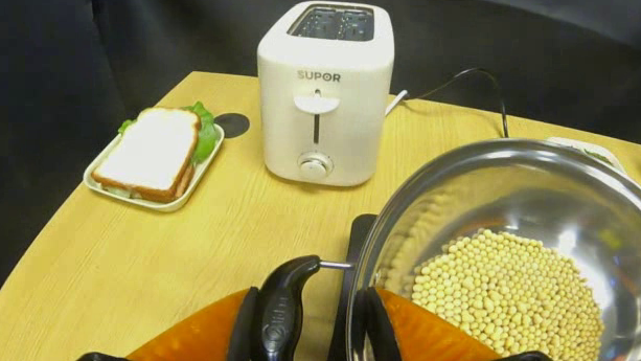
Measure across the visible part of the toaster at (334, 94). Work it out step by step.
Actual size ~ 11.1 cm
Edges: (259, 87), (388, 99)
Apparent size = sqrt((388 - 259)**2 + (99 - 87)**2) = 130 px
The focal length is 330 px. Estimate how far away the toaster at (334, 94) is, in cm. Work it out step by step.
Depth = focal length * actual size / apparent size = 330 * 11.1 / 130 = 28.2 cm
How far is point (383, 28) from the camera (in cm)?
32.1
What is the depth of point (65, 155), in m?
0.514
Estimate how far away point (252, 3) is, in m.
0.510
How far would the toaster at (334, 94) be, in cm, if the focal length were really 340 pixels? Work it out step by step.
Depth = focal length * actual size / apparent size = 340 * 11.1 / 130 = 29.0 cm
